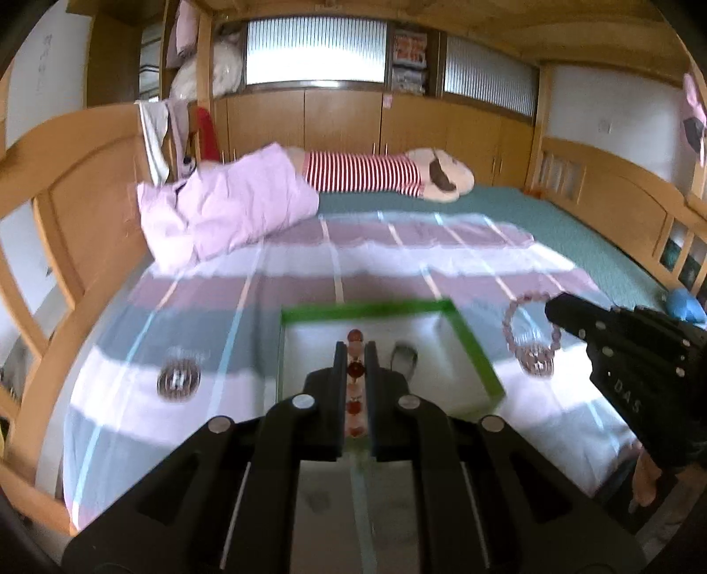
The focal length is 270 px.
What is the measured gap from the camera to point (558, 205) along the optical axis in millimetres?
1275

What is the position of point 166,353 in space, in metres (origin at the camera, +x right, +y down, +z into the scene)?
(-0.326, 0.127, 0.381)

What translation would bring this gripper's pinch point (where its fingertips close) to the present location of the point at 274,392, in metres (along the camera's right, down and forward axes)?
(-0.112, 0.124, 0.219)

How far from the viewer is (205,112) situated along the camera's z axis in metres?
0.915

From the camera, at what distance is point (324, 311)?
0.406 meters

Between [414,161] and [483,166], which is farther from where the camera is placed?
[483,166]

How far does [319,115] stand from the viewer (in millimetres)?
1127

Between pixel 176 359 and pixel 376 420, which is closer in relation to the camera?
pixel 376 420

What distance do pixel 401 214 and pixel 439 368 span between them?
0.615m

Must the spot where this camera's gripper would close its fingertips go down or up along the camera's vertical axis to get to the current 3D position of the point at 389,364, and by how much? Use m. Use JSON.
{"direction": "down", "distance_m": 0.095}

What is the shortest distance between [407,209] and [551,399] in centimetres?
80.2

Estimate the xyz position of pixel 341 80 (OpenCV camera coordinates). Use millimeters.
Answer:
(-60, -1007, 1096)

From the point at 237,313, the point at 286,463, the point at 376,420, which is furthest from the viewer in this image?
the point at 237,313

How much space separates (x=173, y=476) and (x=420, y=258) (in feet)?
2.188

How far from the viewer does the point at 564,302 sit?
13.8 centimetres

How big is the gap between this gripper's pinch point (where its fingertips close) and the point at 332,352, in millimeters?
304

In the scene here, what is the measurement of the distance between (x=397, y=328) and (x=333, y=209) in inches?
24.23

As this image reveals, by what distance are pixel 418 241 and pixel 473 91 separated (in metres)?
1.187

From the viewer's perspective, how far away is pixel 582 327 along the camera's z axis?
0.118 metres

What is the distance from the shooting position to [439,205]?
102.9 centimetres

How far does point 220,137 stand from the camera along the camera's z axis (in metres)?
1.080

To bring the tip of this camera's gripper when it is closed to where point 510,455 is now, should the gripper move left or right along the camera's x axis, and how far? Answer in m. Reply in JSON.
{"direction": "right", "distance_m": 0.043}

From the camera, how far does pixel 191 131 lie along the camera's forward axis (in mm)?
859

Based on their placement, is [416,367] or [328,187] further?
[328,187]

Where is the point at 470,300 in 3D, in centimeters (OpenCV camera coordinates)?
(24.5, 4.3, 53.3)

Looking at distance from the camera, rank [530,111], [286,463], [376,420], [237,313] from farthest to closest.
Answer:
[530,111] > [237,313] > [376,420] > [286,463]

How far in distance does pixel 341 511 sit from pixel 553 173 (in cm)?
189.4
